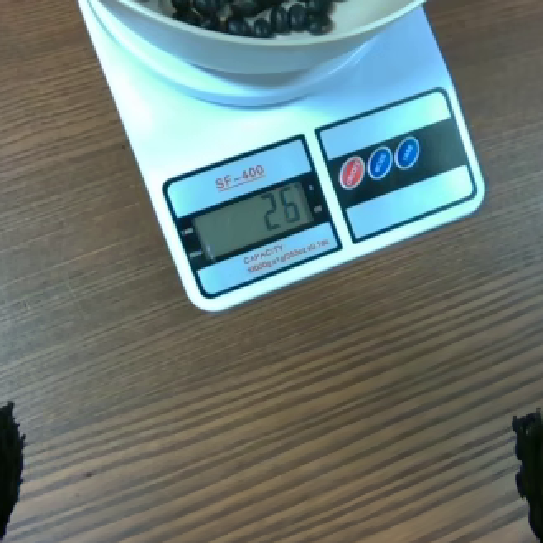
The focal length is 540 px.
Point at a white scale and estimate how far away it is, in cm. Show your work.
Position in the image: (301, 182)
Edges: (134, 150), (435, 39)
Size in pixels = sqrt((435 - 134)^2 + (150 - 39)^2) = 321 px
Actual size ≈ 14.9 cm
Depth = focal length * actual size / size in pixels = 540 * 14.9 / 321 = 25.1 cm
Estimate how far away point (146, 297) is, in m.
0.250
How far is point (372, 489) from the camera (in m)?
0.258
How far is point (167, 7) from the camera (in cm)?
22.0
